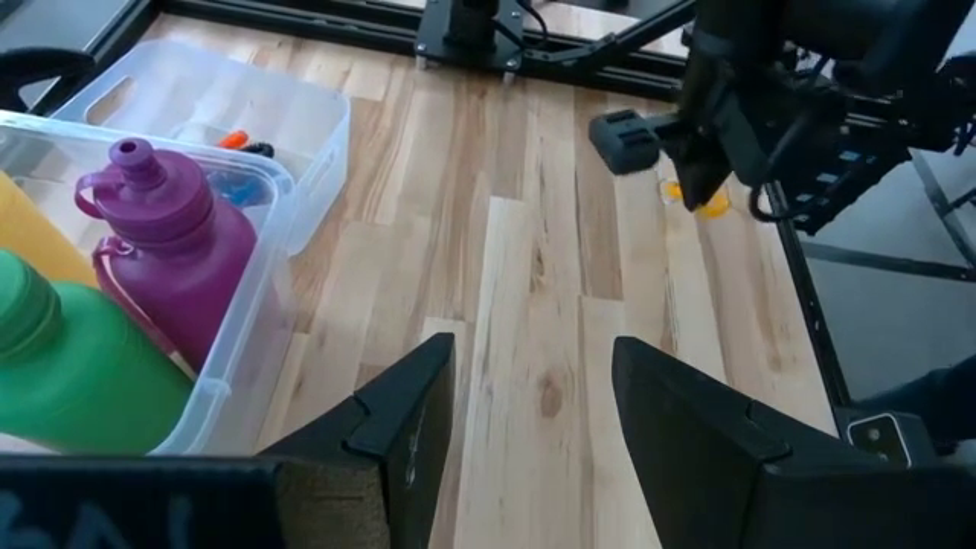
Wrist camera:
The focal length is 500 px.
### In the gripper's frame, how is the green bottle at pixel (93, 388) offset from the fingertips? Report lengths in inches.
Left by 7.8 inches, down by 2.8 inches, forward by 4.0 inches

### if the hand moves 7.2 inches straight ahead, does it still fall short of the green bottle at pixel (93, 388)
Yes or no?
No

